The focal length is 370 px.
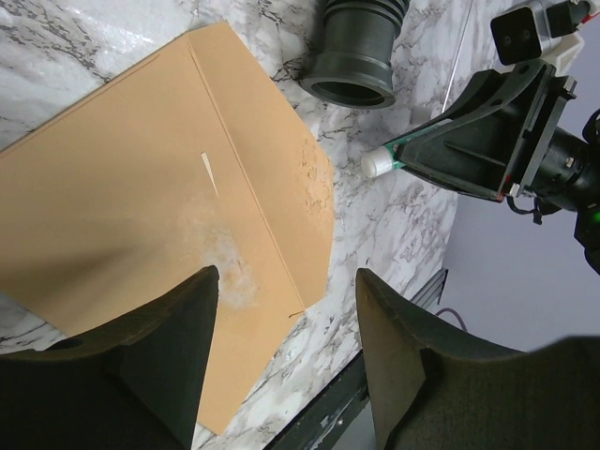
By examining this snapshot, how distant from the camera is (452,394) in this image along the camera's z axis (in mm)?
56

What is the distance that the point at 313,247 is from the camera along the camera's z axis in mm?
277

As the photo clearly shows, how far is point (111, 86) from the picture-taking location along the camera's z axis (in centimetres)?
13.0

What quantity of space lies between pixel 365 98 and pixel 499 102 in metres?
0.109

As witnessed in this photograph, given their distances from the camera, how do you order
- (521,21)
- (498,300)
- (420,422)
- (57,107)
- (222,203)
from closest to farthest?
(420,422) → (57,107) → (222,203) → (521,21) → (498,300)

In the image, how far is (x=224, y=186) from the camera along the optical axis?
7.51 inches

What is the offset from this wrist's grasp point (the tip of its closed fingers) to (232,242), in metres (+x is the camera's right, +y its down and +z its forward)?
(-0.033, -0.012, 0.058)

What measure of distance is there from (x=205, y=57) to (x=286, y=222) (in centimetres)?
11.7

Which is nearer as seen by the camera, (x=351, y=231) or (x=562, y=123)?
(x=351, y=231)

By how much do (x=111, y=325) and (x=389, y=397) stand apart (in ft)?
0.234

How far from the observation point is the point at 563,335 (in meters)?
0.735

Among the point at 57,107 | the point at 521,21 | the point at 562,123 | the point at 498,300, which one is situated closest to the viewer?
the point at 57,107

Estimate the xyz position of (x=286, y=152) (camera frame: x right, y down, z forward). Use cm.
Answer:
(-1.0, -4.7, 22.5)

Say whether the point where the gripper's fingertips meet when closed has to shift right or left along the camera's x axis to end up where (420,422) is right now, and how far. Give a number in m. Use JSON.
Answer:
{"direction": "right", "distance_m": 0.030}

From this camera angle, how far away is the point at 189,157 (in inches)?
6.57

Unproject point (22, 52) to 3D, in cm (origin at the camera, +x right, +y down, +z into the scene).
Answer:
(-8.3, -5.2, 10.7)

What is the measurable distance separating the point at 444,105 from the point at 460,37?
8.3cm

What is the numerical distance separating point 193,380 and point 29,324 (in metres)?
0.067

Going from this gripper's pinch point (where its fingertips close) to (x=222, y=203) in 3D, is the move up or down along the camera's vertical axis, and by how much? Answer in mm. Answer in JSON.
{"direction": "up", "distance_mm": 32}

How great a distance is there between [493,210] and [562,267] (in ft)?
0.550

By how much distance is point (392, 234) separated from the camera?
0.455 m

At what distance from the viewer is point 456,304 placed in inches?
33.68

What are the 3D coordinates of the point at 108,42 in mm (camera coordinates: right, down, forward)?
(-67, -64, 125)

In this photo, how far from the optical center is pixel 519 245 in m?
0.751

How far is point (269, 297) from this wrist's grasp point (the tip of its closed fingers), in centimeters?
11.1

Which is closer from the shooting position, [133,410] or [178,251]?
[133,410]

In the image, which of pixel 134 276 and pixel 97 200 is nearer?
pixel 97 200
